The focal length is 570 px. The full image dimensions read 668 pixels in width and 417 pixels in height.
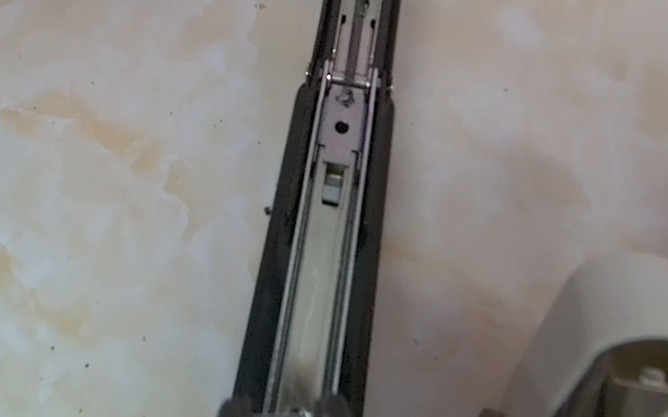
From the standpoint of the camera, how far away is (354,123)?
0.16 metres

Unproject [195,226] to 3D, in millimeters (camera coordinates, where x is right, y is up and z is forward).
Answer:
(-43, -4, 175)

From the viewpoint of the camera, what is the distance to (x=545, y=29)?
194 mm

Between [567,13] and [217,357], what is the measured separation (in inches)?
6.13

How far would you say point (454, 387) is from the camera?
0.17m

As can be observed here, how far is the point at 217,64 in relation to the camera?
0.19 m

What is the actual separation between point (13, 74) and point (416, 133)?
13.9 centimetres

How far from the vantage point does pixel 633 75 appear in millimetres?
192

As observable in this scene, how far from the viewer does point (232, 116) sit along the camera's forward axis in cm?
18.3

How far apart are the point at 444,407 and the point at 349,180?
0.06 metres

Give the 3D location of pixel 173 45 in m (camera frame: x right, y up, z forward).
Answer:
(-0.057, 0.054, 0.188)

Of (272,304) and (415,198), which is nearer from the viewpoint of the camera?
(272,304)

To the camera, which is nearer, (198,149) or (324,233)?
(324,233)

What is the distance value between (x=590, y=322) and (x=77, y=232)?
14.0 cm

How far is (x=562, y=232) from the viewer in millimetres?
180

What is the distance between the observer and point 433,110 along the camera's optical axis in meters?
0.19

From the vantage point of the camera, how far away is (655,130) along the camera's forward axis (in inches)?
7.40

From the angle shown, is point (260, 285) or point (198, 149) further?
point (198, 149)

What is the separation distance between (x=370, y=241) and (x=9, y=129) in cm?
12.5

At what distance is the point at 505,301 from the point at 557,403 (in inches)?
2.14

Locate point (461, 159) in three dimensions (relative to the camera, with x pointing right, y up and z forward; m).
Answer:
(0.039, 0.016, 0.183)
